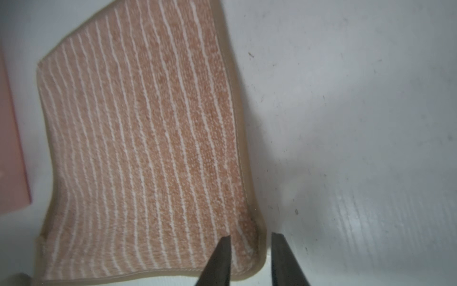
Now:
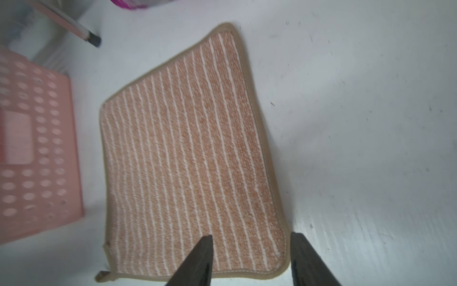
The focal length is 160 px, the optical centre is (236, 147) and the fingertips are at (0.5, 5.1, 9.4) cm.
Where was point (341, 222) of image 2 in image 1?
[334, 207]
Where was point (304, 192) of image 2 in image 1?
[289, 170]
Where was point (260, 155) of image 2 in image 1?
[232, 121]
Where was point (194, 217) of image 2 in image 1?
[154, 203]
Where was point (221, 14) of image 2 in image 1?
out of view
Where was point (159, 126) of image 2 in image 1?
[109, 90]
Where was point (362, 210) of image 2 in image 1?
[361, 192]
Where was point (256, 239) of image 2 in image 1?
[224, 233]
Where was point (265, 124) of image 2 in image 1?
[241, 82]
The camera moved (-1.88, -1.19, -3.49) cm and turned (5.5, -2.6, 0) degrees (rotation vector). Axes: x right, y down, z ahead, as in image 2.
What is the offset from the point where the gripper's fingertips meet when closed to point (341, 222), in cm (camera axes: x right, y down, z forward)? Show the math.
Match in image 1: (334, 207)
Lens distortion: small
Without the rotation = (334, 207) rotated by (-5.5, 2.6, 0) degrees = (349, 227)
Parallax in x = 349 − 341 = 8 px, too small to triangulate
Depth ≈ 12.8 cm
Right of the camera ≈ 8.4 cm
Down from the camera ≈ 5.6 cm
Offset = (right, down, depth) − fingertips = (8.4, 5.6, 12.8) − (0.5, 5.1, 9.4) = (7.9, 0.5, 3.4) cm
Between the fingers? no
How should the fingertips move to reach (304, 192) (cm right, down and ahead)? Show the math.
Match in image 1: (289, 170)
Lens distortion: small
Without the rotation = (289, 170) rotated by (-5.5, 2.6, 0) degrees = (298, 186)
Parallax in x = 298 − 304 = -6 px, too small to triangulate
Depth ≈ 13.8 cm
Right of the camera ≈ 5.9 cm
Down from the camera ≈ 3.6 cm
Offset = (right, down, depth) − fingertips = (5.9, 3.6, 13.8) − (0.5, 5.1, 9.4) = (5.4, -1.5, 4.4) cm
Between the fingers? no
